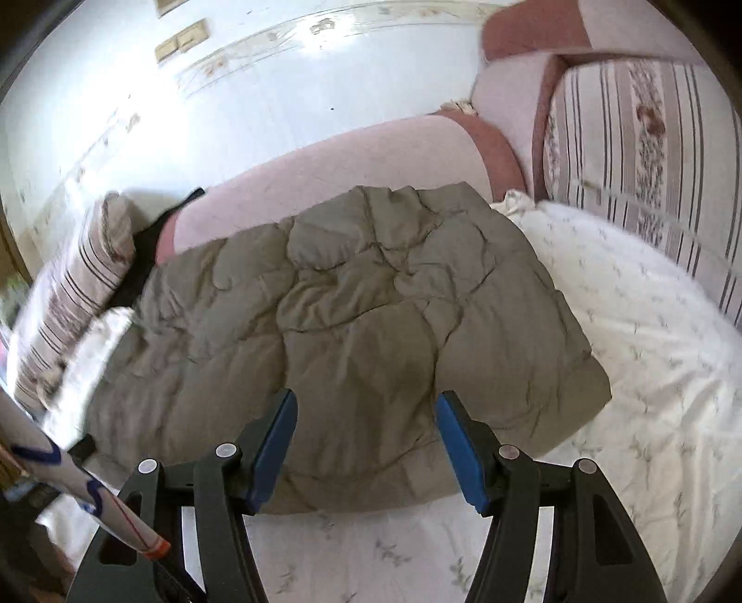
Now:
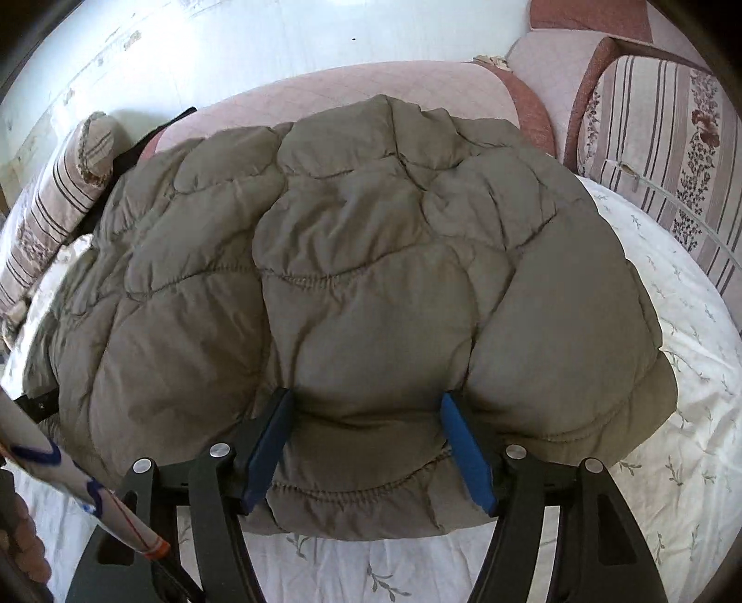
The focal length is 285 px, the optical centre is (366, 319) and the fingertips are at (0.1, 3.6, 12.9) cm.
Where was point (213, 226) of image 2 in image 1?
[247, 310]
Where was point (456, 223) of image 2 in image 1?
[417, 287]
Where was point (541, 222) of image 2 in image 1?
[483, 275]
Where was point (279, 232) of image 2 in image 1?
[294, 307]
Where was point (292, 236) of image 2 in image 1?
[303, 308]
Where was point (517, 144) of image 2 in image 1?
[472, 207]
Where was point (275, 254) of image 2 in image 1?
[292, 319]
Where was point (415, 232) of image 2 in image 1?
[387, 295]
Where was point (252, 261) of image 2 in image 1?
[277, 325]
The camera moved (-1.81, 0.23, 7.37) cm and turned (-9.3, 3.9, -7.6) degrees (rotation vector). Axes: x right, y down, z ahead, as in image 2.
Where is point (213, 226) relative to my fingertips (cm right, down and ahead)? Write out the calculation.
In image 1: (247, 310)
Lens distortion: too large to triangulate
Estimated depth ≈ 14.2 cm
Right of the camera ≈ -8.9 cm
Down from the camera ≈ -5.4 cm
Offset = (right, down, depth) − fingertips = (-8.9, -5.4, 14.2) − (0.1, 3.6, 12.9) = (-9.0, -9.0, 1.3) cm
Between the fingers? no
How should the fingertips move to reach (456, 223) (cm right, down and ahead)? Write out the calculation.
In image 1: (417, 287)
Lens distortion: too large to triangulate
Estimated depth ≈ 13.8 cm
Right of the camera ≈ 4.7 cm
Down from the camera ≈ -5.0 cm
Offset = (right, down, depth) − fingertips = (4.7, -5.0, 13.8) − (0.1, 3.6, 12.9) = (4.6, -8.6, 0.9) cm
Between the fingers? no
